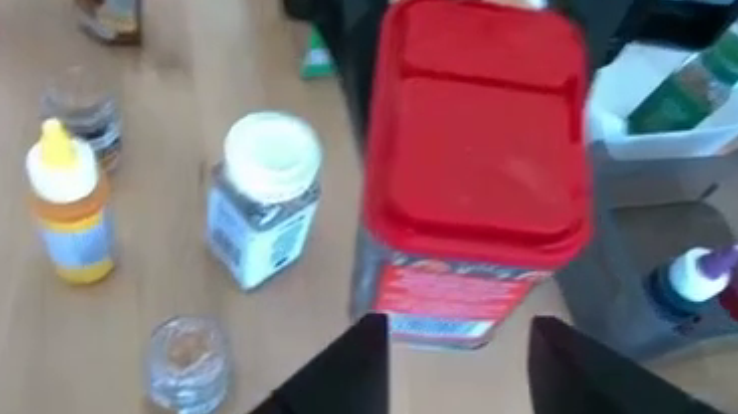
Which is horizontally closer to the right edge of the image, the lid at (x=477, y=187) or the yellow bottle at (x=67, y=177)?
The lid
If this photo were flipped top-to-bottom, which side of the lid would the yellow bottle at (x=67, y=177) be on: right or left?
Left
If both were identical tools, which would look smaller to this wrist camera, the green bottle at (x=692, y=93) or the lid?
The green bottle
